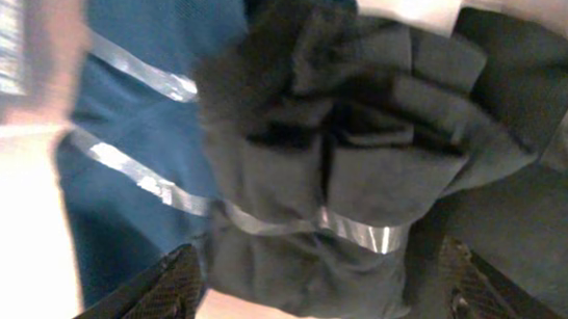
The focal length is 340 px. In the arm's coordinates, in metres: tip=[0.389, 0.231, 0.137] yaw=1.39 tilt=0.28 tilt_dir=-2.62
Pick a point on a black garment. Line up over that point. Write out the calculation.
Black garment: at (347, 130)
Spot straight below the gripper: (326, 197)
Offset right in the picture ≈ 0.008 m
Offset up in the picture ≈ 0.028 m
Picture right, in the arm's axes = (cos(yaw), sin(yaw)) = (cos(1.39), sin(1.39)) = (0.180, 0.984)
Picture up, in the arm's axes = (-sin(yaw), cos(yaw)) = (-0.984, 0.180)
Move = offset right · picture right + offset up · picture up = 0.008 · (0.180, 0.984) + 0.028 · (-0.984, 0.180) = (-0.026, 0.013) m
Target = tip + move = (0.389, 0.231) + (-0.026, 0.013) = (0.363, 0.244) m
Length of the move = √((-0.026)² + 0.013²) = 0.029 m
Lined up before the move (within 0.02 m)? 0.029 ≥ 0.02, so no
